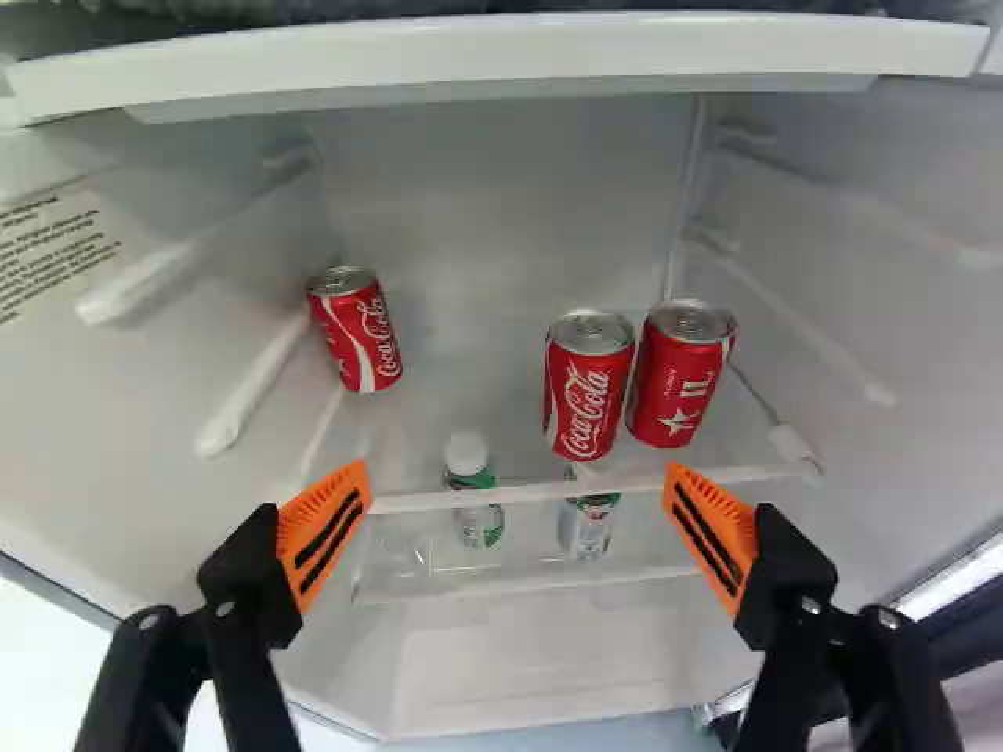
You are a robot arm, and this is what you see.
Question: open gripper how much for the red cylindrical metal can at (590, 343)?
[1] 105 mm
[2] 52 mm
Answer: 2

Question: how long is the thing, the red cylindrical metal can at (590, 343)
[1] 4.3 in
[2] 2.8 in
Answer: 1

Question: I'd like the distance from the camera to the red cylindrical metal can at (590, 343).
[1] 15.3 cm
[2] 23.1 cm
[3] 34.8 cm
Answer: 2

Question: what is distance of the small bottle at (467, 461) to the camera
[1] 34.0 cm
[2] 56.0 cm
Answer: 1

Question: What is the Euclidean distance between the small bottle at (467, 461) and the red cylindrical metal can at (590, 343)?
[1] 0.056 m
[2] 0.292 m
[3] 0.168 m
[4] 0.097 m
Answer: 3

